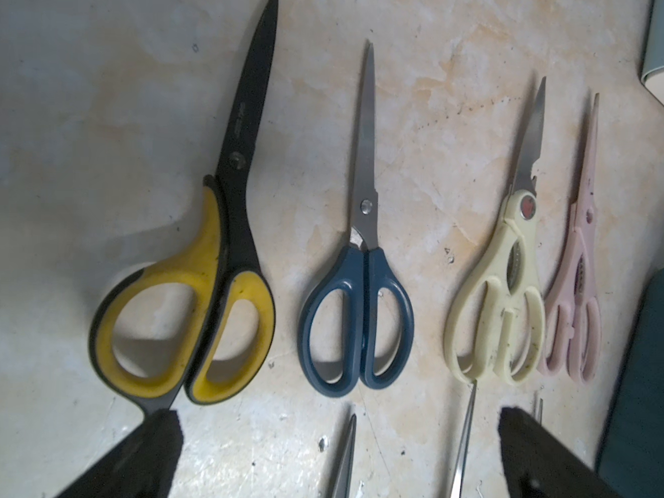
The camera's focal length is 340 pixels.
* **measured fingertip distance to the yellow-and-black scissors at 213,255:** 80 millimeters
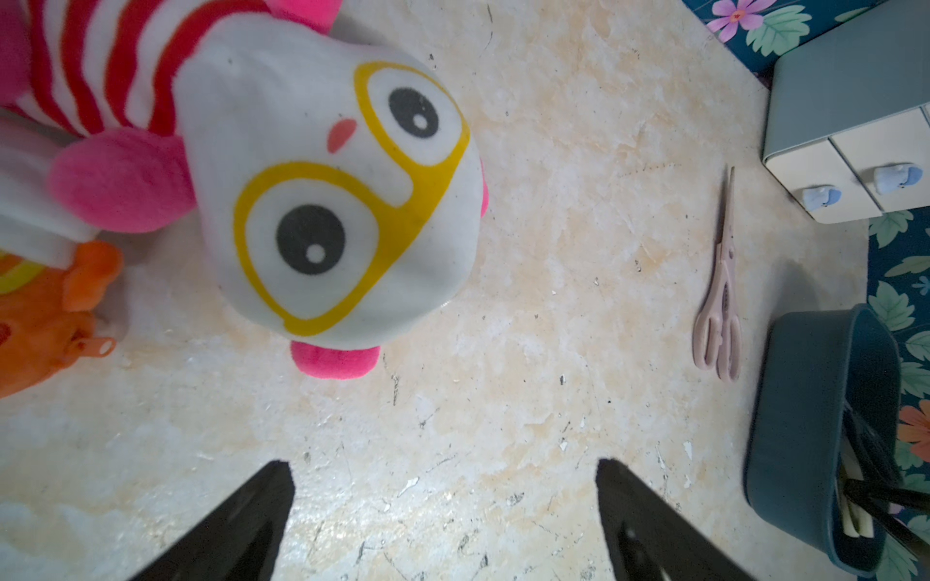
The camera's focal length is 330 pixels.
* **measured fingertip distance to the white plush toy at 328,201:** 87 millimeters
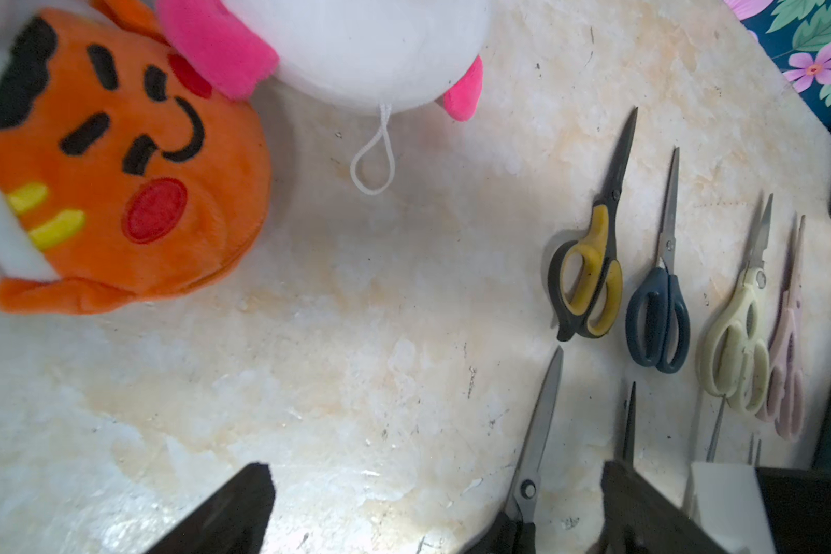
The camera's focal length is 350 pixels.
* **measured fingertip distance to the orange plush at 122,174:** 119 millimeters
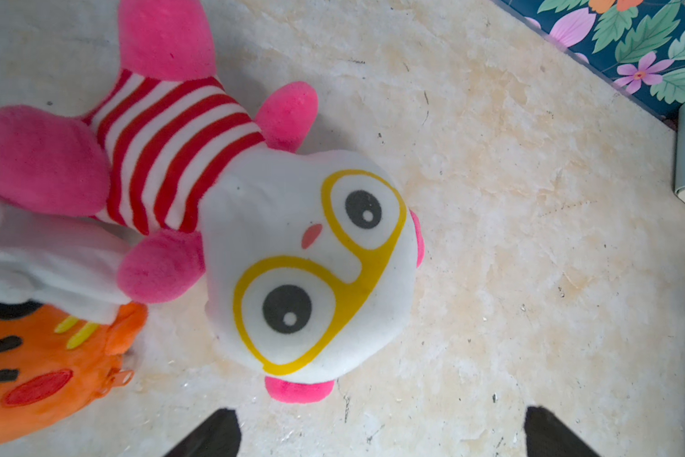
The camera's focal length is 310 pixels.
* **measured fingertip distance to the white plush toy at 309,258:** 71 millimeters
